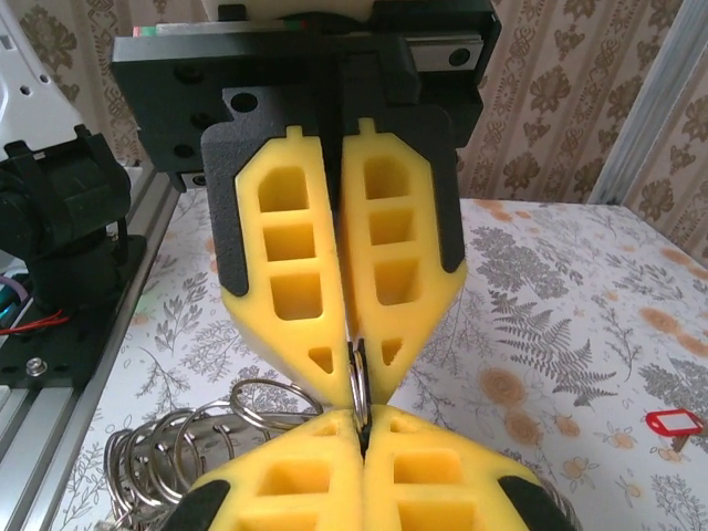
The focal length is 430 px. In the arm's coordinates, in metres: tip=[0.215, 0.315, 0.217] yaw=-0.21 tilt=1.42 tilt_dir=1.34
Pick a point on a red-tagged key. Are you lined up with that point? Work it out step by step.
Red-tagged key: pixel (677, 423)
Spot straight below the gripper: (362, 429)
Offset right in the image ≈ 0.296 m
Offset up in the image ≈ 0.164 m
Image right, in the arm's axes = (cos(yaw), sin(yaw)) = (cos(-0.21), sin(-0.21)) = (0.978, -0.208)
Image up, in the arm's axes = (-sin(yaw), cos(yaw)) = (0.208, 0.978)
Move = offset right × image right + offset up × image up = 0.296 × (0.978, -0.208) + 0.164 × (0.208, 0.978) = (0.324, 0.099) m
Goal = tip + move = (0.215, 0.315) + (0.324, 0.099) = (0.539, 0.414) m
Distance to move = √(0.324² + 0.099²) = 0.339 m
Lined up (within 0.02 m)? 0.339 ≥ 0.02, so no
